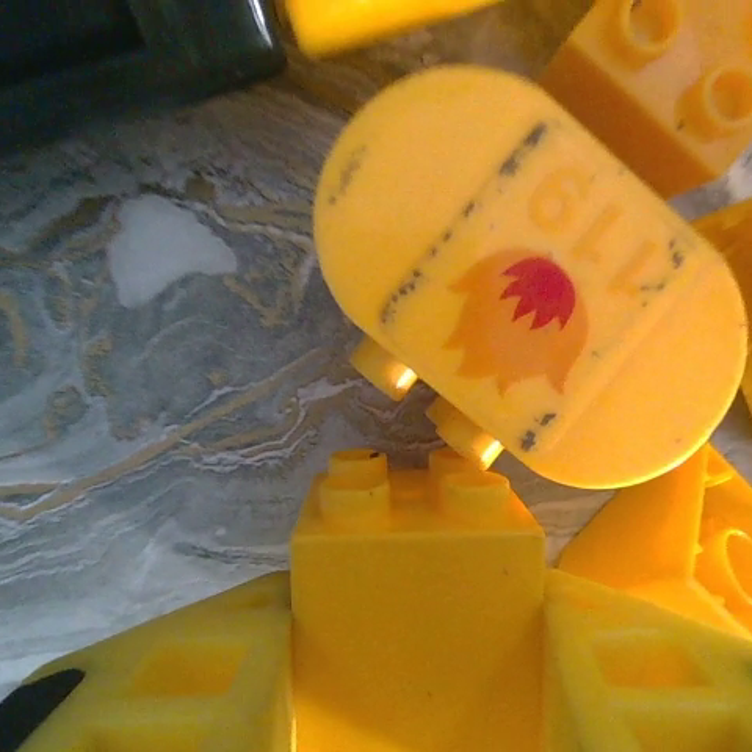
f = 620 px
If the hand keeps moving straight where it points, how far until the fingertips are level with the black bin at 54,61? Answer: 9mm
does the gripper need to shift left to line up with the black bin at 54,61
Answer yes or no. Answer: Yes
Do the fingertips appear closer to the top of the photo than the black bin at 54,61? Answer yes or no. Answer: No
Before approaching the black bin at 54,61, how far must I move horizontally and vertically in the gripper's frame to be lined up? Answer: Left: 42mm, up: 74mm
